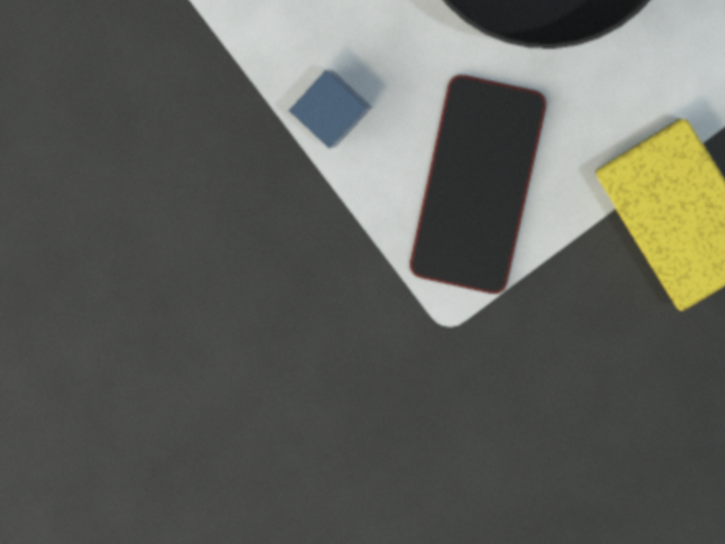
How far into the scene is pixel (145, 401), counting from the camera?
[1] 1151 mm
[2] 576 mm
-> 1
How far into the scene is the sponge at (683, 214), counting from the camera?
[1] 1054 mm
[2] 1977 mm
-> 1
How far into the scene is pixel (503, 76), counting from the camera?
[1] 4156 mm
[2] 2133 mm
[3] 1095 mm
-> 3
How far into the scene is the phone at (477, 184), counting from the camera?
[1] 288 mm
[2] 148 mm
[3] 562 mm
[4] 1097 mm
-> 4
